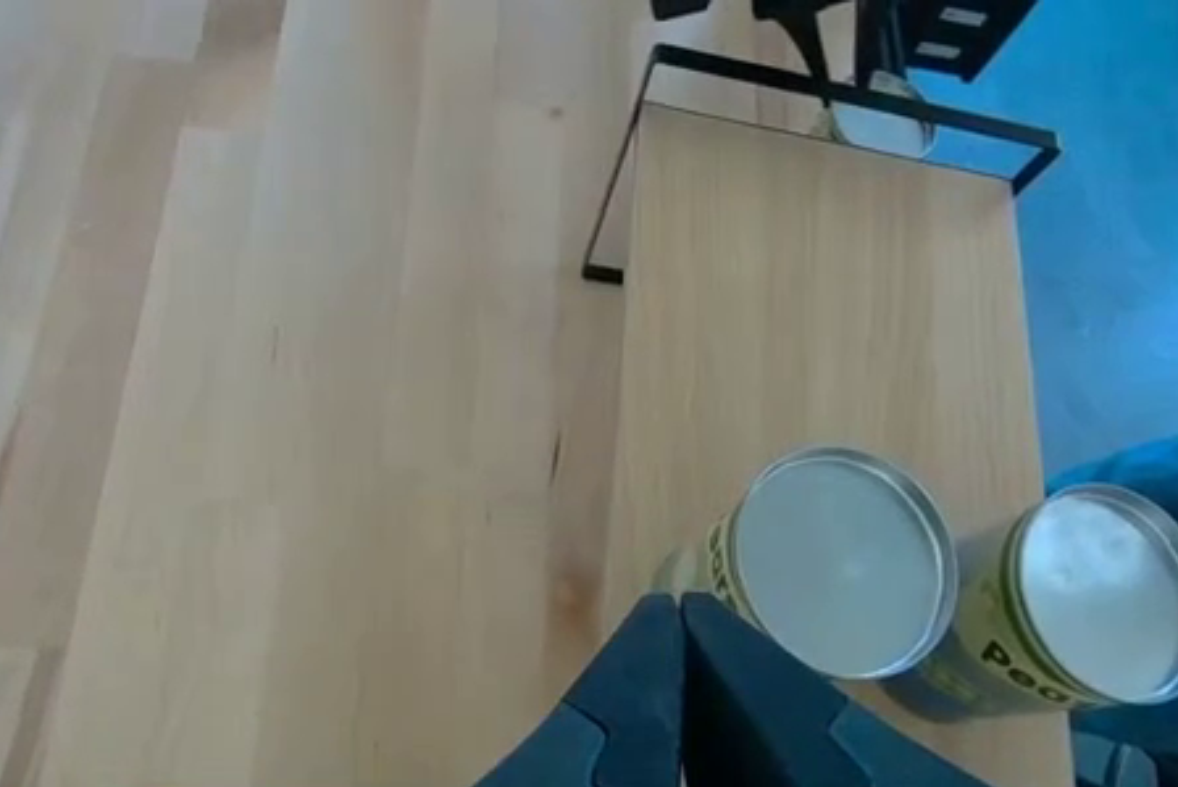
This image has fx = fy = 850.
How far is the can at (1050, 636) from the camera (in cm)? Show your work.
Actual span ≈ 6.4 cm
Edges: (1040, 504), (1056, 709)
Apparent span = √((1056 − 1040)² + (709 − 504)²) = 206 px
Distance from the camera = focal length × actual span / apparent span = 850 × 6.4 / 206 = 26.4 cm
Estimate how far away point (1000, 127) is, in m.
0.40
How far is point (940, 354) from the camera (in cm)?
39.6
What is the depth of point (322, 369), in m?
0.49
